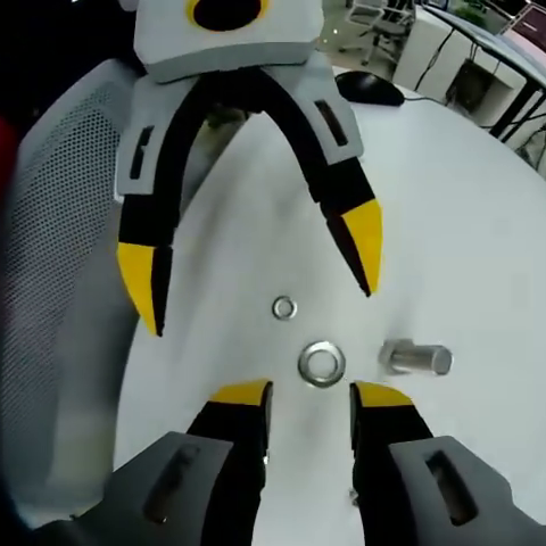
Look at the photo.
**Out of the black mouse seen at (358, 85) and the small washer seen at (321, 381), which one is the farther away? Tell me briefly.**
It's the black mouse.

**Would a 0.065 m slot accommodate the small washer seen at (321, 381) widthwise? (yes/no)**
Yes

